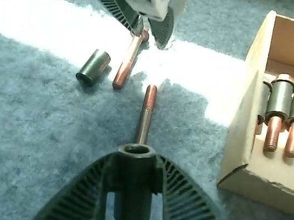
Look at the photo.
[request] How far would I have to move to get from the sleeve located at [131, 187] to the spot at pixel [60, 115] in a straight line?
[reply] 11.7 cm
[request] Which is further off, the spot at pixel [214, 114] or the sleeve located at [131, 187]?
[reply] The spot at pixel [214, 114]
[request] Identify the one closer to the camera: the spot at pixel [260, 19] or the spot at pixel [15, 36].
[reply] The spot at pixel [15, 36]
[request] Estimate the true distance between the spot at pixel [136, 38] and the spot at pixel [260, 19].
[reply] 15.4 cm
